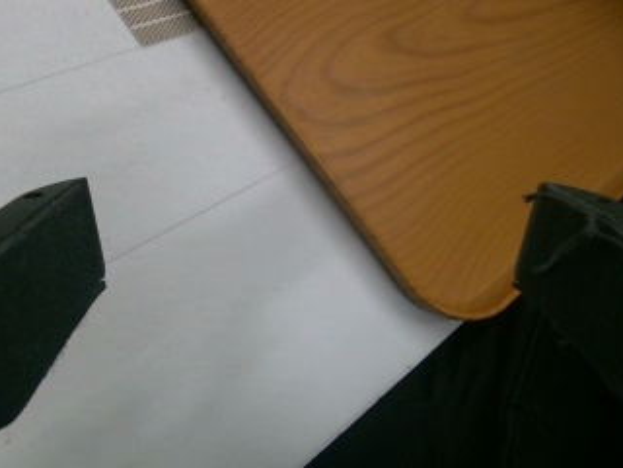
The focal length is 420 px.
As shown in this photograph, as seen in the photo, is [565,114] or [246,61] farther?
[565,114]

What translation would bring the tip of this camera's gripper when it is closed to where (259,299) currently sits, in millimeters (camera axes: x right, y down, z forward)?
(-19, 32, 68)

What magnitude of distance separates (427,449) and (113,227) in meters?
0.209

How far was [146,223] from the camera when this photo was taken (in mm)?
172

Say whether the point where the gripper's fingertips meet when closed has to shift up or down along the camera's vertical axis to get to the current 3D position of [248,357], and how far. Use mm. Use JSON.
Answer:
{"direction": "down", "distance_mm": 53}

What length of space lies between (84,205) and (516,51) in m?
0.295

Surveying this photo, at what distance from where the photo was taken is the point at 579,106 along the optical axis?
28.4cm

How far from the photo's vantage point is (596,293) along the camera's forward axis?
0.074 metres

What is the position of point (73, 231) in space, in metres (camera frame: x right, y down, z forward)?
(-0.045, -0.001, 0.076)

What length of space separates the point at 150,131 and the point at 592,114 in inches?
10.75

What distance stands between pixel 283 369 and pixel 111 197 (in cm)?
10.0

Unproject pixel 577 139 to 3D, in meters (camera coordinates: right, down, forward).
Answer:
(0.162, -0.058, 0.270)

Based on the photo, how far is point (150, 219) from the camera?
174 millimetres

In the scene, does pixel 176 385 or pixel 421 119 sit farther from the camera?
pixel 421 119

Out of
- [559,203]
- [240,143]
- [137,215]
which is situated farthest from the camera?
[240,143]

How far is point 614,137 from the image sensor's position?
28.1 centimetres

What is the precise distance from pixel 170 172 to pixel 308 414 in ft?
0.384

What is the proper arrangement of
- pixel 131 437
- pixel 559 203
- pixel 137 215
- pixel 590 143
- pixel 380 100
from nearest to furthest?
pixel 559 203 → pixel 131 437 → pixel 137 215 → pixel 380 100 → pixel 590 143

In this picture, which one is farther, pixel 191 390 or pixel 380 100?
pixel 380 100

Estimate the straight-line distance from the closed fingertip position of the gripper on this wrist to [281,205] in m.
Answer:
0.089

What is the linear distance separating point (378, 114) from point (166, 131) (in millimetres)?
111

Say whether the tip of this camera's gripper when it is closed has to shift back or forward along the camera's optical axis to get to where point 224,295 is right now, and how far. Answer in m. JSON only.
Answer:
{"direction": "forward", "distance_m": 0.064}

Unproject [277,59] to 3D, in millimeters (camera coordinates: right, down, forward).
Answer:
(-19, -92, 223)

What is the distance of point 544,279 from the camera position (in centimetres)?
8.6

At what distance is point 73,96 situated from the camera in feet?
0.602

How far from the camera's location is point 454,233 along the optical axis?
0.215 meters

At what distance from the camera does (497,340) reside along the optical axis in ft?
0.855
